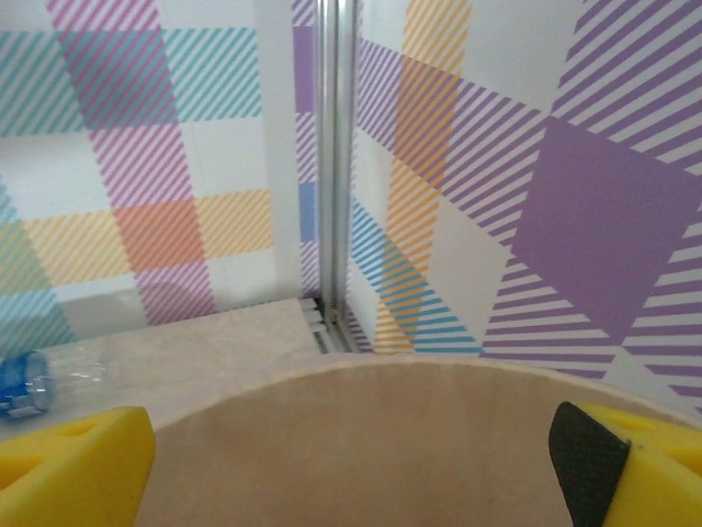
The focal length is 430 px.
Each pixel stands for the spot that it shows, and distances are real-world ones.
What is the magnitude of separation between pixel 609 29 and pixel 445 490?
0.205m

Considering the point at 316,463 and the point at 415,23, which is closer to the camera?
the point at 316,463

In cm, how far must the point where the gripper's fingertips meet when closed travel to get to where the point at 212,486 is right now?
6.0

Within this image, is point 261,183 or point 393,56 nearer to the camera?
point 393,56

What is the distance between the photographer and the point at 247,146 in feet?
1.616

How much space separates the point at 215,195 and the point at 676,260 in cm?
45.1

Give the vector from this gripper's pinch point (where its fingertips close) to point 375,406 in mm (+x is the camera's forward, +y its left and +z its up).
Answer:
(45, -8, -10)

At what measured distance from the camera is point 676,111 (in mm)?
169

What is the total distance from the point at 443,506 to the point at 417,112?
29.1 centimetres

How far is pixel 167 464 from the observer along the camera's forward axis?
11.4 centimetres

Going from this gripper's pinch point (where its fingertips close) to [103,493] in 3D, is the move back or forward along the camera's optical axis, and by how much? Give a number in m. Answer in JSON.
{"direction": "back", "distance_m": 0.017}

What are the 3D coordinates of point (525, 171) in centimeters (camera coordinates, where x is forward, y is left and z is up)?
(25.1, -10.5, 5.4)

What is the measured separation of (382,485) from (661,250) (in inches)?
6.02

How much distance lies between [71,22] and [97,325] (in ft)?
1.136

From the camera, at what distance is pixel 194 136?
465 mm

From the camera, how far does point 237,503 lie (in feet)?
0.439

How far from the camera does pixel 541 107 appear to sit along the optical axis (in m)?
0.232

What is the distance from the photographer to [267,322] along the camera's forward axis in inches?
22.67

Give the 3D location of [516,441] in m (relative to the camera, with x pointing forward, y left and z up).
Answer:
(0.142, -0.057, -0.059)

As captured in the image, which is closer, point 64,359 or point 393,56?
point 393,56

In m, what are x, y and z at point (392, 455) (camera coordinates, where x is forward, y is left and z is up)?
(0.148, -0.016, -0.065)

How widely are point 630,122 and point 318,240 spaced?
445 millimetres

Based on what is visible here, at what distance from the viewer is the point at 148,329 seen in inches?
21.91

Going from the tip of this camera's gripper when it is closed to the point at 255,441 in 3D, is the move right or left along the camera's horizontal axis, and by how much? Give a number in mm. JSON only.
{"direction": "left", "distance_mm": 28}

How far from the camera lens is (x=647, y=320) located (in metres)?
0.196

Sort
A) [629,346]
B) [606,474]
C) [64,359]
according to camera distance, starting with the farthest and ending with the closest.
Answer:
[64,359]
[629,346]
[606,474]

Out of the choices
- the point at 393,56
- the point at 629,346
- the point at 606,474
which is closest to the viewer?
the point at 606,474
